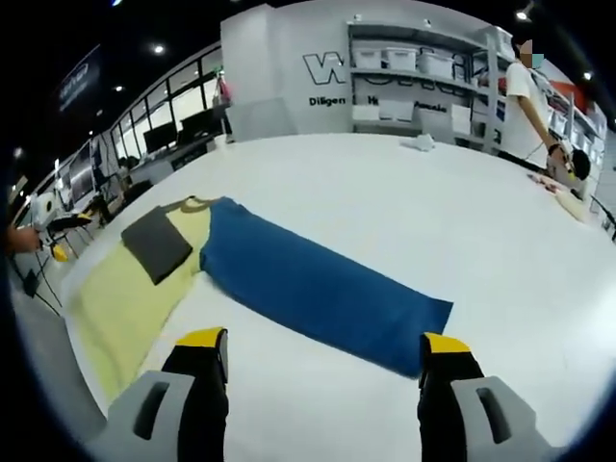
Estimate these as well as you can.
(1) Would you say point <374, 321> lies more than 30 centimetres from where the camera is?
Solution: No
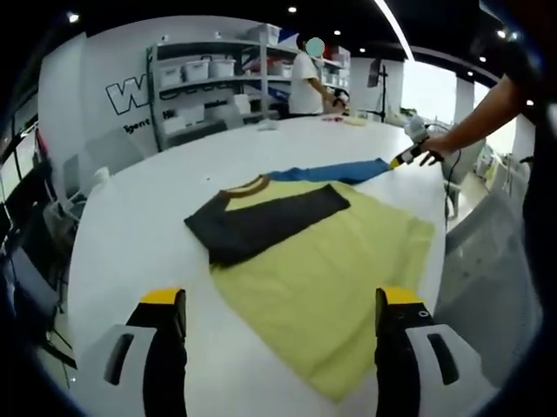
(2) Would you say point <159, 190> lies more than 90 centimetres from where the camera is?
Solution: No
